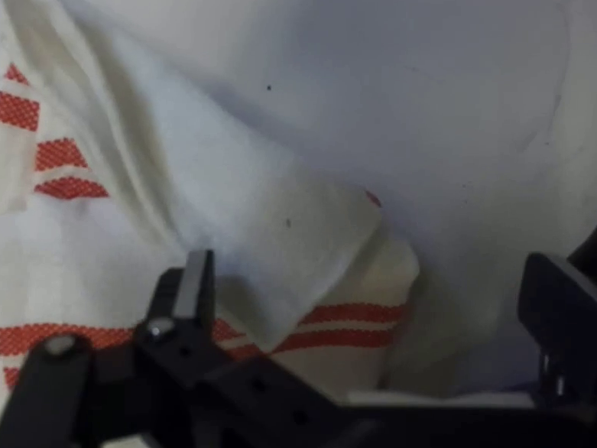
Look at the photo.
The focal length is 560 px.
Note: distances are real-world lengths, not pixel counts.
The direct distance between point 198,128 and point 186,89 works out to 13 mm.
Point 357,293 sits 207 mm from the camera.
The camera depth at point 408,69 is 213 mm.
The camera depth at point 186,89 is 176 mm.
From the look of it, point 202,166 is 175 mm from the camera.
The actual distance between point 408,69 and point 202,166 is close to 90 mm.
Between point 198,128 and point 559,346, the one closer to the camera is point 559,346.
